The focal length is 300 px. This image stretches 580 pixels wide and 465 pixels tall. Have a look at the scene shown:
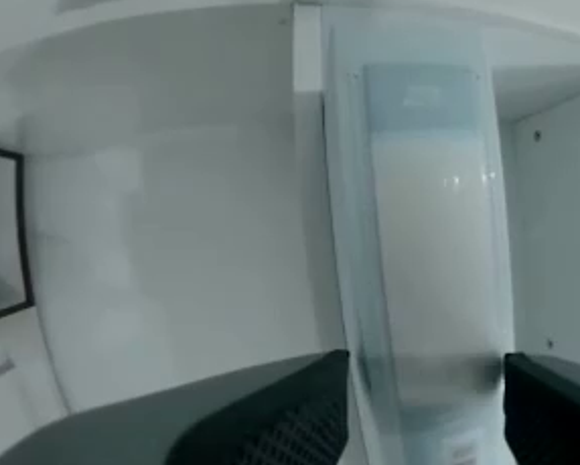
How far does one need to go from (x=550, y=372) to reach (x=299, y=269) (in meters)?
0.34

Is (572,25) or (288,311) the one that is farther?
(288,311)

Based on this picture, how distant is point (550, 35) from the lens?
5.27 inches

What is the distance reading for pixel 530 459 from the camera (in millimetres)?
58

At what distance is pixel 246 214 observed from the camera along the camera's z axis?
0.39 metres

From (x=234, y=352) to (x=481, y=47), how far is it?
0.43m

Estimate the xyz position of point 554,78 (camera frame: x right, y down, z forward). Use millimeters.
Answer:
(237, -152, 193)

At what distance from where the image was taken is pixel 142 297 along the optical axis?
408 millimetres

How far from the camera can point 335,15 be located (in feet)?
0.51

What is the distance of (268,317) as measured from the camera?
0.40m

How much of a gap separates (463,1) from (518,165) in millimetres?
330

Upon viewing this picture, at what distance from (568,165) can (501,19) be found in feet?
0.80

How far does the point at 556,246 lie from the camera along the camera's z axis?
295mm

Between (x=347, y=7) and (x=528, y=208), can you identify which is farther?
(x=528, y=208)

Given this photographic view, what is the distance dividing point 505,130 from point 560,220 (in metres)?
0.16

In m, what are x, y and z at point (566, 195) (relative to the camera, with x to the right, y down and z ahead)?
(0.329, -0.042, 0.266)

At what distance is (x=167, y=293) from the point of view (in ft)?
1.33

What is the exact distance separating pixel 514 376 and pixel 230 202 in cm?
35.6

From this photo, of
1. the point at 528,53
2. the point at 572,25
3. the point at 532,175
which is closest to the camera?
the point at 572,25

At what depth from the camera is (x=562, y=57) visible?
0.16 meters

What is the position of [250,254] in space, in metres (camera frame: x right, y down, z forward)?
(-0.048, 0.027, 0.392)

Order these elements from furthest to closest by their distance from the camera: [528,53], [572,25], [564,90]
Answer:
[564,90] > [528,53] > [572,25]

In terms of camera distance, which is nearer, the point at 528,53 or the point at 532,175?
the point at 528,53
